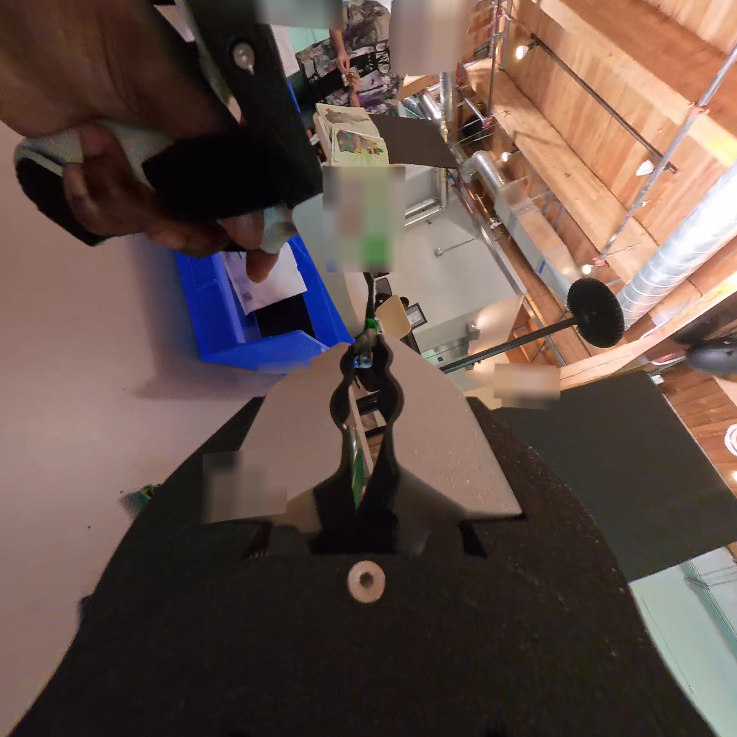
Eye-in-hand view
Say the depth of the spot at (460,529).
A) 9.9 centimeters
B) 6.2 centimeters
B
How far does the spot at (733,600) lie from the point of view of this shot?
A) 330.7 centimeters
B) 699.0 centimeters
A
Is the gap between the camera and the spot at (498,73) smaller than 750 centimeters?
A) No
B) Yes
B
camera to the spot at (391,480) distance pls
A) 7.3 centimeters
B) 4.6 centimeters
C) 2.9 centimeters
A
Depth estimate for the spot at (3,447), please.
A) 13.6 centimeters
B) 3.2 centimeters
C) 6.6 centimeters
A
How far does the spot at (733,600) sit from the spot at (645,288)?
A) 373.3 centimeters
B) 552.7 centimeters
A
